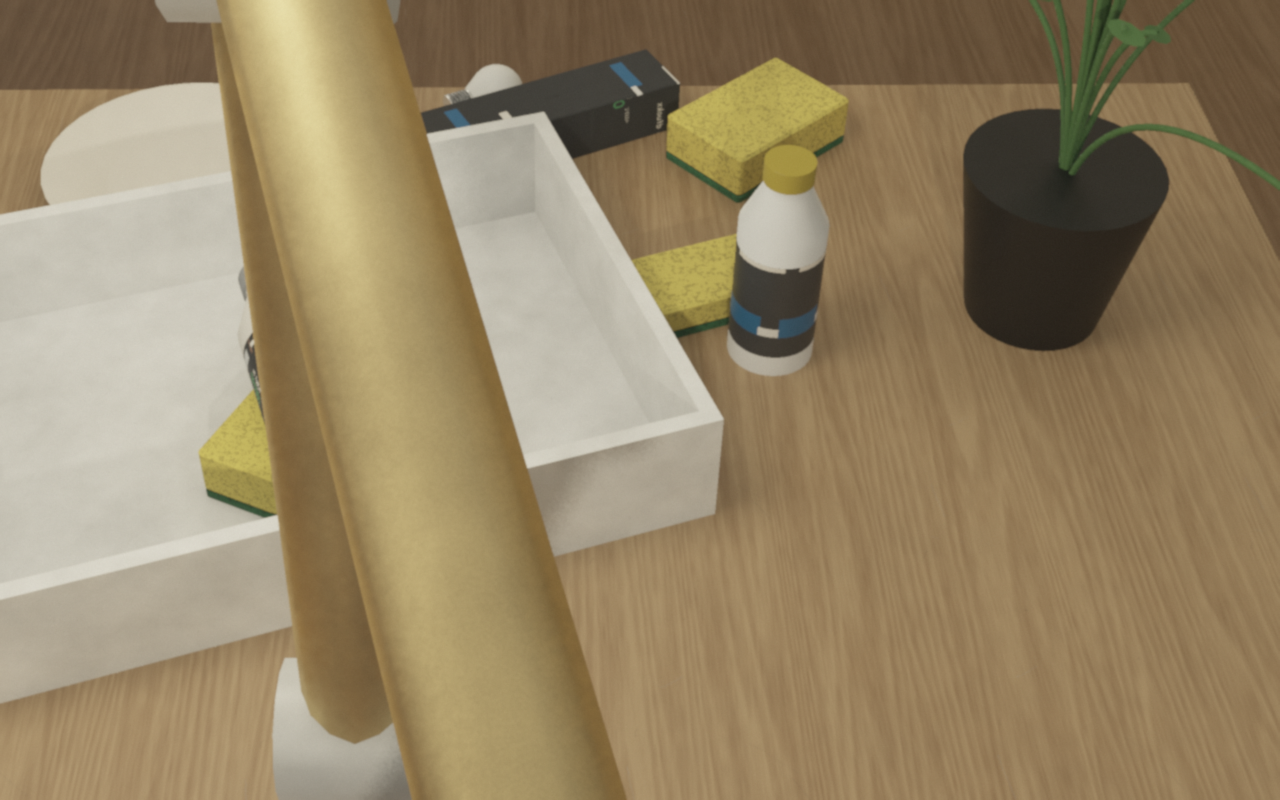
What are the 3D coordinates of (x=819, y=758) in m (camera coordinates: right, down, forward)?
(0.089, 0.178, 0.858)

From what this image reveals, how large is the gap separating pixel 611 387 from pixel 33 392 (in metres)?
0.342

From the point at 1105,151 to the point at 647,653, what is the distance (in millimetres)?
424

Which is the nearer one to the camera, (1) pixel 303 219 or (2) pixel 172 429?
(1) pixel 303 219

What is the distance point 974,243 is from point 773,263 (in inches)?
5.47

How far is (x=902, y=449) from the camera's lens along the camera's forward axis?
3.330ft

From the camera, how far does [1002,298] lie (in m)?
1.057

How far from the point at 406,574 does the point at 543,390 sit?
0.654 meters

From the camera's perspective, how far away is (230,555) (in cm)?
85.4

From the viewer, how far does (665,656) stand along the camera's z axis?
900 millimetres

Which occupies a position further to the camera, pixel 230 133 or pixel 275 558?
pixel 275 558

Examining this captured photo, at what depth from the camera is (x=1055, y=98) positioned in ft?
4.214

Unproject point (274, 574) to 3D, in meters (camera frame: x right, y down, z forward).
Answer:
(-0.185, 0.089, 0.875)

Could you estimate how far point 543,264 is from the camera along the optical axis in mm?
1121

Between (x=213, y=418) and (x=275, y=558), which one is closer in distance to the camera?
(x=275, y=558)

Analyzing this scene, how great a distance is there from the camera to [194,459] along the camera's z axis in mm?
986

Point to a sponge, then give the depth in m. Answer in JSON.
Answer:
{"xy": [754, 125], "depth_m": 1.182}

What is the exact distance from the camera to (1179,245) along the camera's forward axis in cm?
116.3
